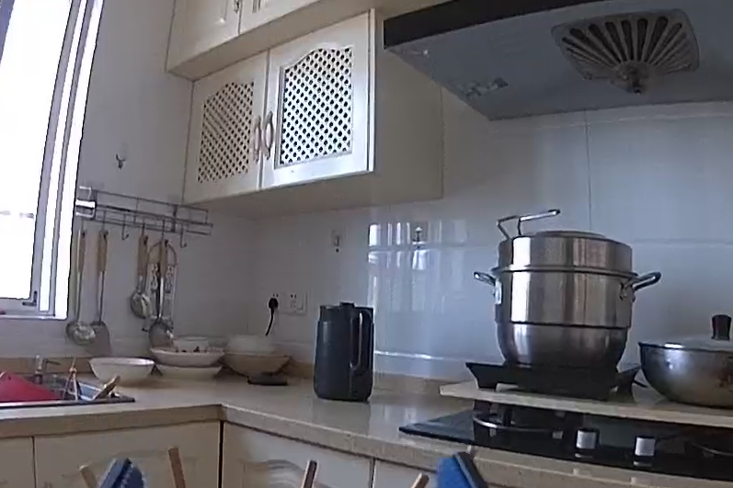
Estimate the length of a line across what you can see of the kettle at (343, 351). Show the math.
Physical span ≈ 13.8 cm
Endpoints: (314, 351), (373, 353)
Span in pixels = √((373 − 314)² + (353 − 351)²) = 59 px
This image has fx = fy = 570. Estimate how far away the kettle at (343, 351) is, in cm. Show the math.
Distance from the camera = focal length × physical span ÷ span in pixels = 570 × 13.8 ÷ 59 = 133.3 cm
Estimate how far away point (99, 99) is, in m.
1.547
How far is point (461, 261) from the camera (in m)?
1.453
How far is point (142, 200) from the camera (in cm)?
166.4
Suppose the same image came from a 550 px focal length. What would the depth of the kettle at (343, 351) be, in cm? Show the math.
Distance from the camera = focal length × physical span ÷ span in pixels = 550 × 13.8 ÷ 59 = 128.6 cm
